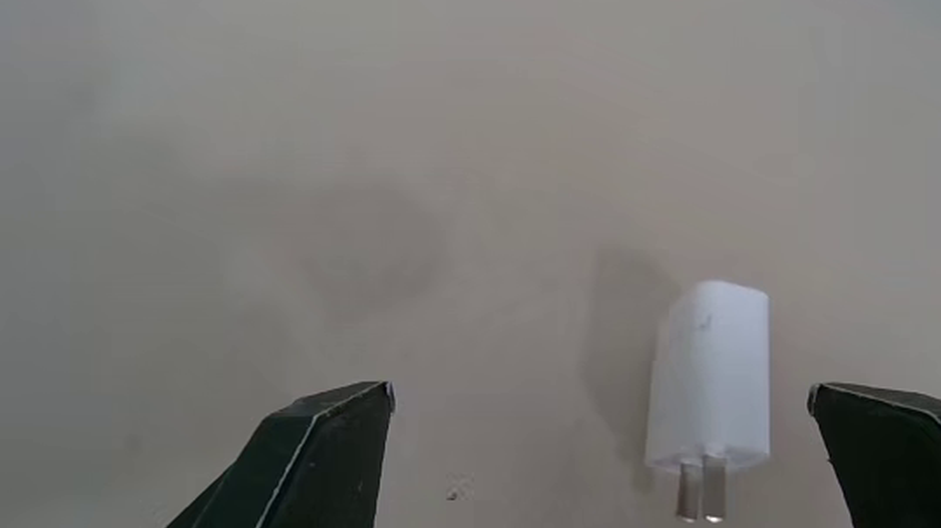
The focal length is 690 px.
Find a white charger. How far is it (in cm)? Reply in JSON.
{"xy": [710, 380], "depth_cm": 17.4}
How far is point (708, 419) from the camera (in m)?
0.169
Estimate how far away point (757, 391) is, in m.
0.176
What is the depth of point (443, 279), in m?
0.206
